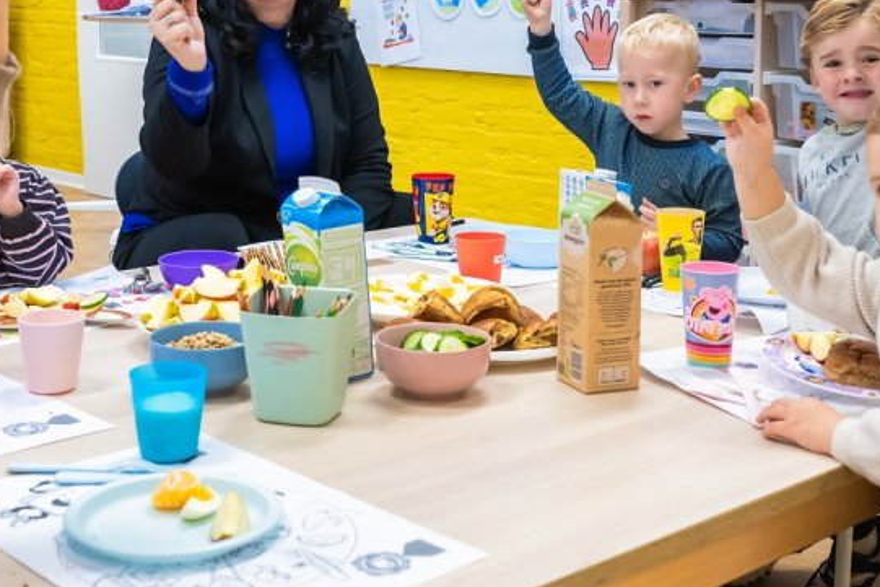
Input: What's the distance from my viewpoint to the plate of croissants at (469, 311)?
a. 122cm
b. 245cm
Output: b
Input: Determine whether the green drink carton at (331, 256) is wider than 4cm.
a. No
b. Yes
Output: b
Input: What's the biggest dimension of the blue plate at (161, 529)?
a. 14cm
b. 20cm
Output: b
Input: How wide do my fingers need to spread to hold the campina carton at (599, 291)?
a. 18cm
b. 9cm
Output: b
